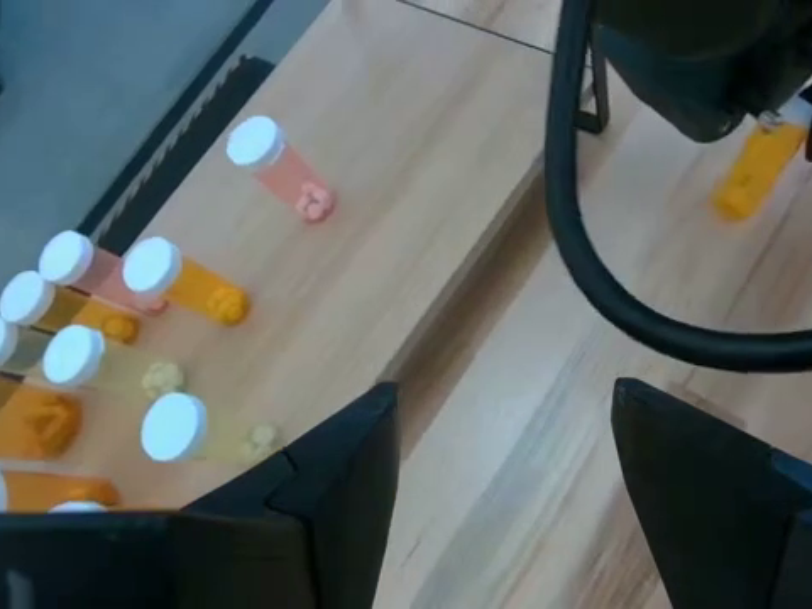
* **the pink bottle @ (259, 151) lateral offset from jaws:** left by 10.1 cm
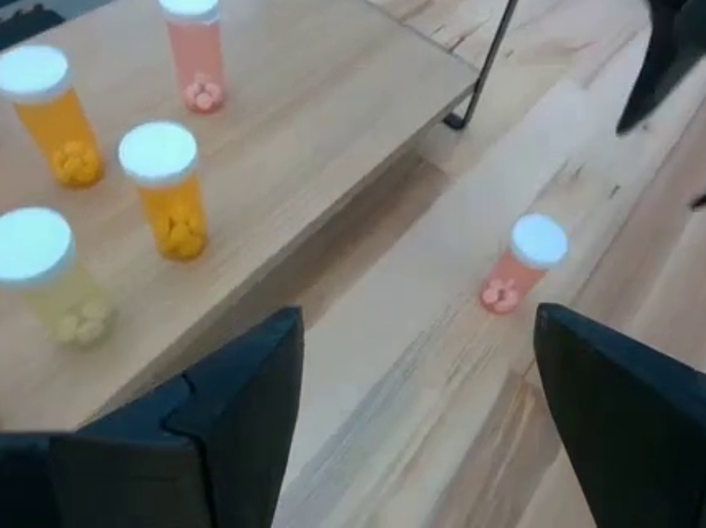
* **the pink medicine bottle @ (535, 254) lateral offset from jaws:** right by 6.6 cm
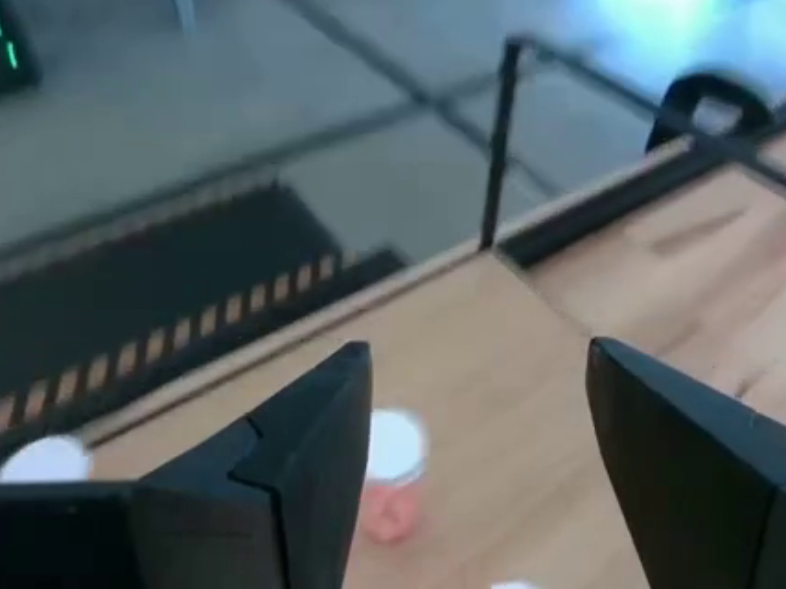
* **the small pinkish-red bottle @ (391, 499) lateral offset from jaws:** left by 2.2 cm
